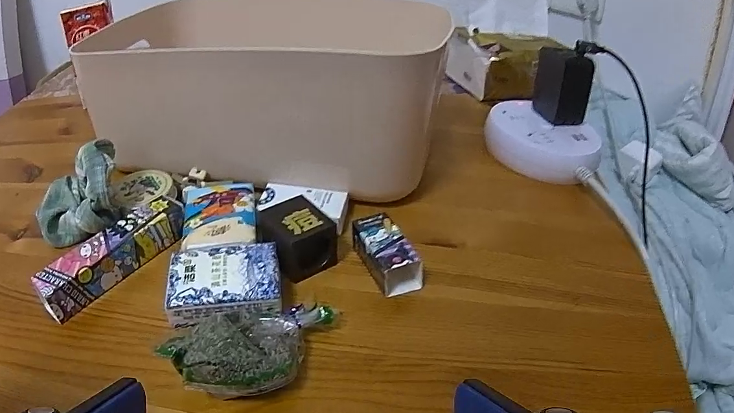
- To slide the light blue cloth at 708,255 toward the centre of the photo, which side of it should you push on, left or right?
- Right.
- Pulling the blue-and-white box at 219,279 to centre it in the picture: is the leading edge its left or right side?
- Right.
